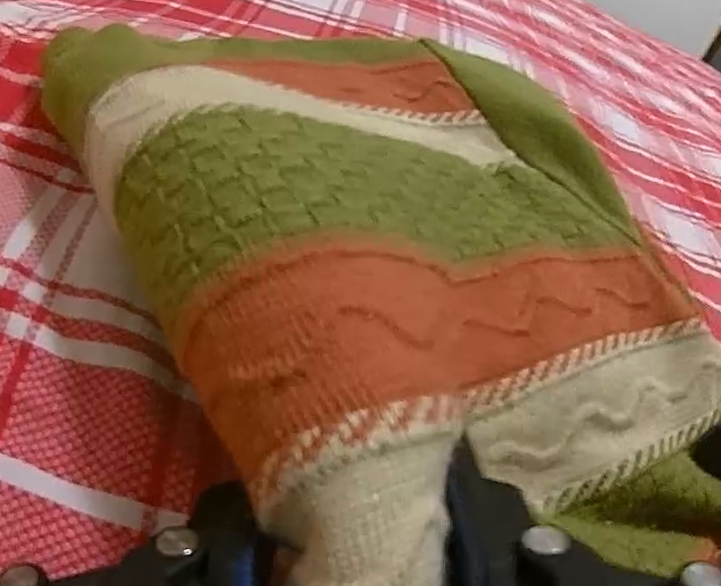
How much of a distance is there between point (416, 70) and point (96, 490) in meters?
0.207

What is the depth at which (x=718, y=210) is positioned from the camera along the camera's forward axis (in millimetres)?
425

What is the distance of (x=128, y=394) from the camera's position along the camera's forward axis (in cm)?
13.4

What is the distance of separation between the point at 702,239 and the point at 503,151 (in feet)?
0.844

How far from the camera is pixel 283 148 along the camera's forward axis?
0.132 metres

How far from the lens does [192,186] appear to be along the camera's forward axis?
4.53 inches

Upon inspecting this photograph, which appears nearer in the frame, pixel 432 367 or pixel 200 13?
pixel 432 367

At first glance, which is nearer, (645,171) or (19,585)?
(19,585)

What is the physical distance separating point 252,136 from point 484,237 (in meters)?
0.073

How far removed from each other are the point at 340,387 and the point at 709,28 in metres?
2.790

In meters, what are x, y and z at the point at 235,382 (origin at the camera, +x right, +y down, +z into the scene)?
(-0.023, 0.016, 0.094)

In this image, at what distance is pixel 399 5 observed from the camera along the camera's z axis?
0.452 m

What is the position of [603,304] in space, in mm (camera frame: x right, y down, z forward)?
(78, 4, 160)

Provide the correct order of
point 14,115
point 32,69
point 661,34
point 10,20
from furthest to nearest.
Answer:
1. point 661,34
2. point 10,20
3. point 32,69
4. point 14,115

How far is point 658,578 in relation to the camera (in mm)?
68

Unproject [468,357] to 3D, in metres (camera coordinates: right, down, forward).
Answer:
(0.026, 0.016, 0.128)

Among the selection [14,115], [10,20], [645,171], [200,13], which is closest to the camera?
[14,115]

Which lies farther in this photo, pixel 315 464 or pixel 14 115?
pixel 14 115

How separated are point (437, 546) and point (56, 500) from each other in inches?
3.62

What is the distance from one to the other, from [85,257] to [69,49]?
0.286 ft

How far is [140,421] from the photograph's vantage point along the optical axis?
13.1 cm

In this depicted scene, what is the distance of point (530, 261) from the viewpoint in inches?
6.25

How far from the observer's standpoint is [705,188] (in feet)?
1.480
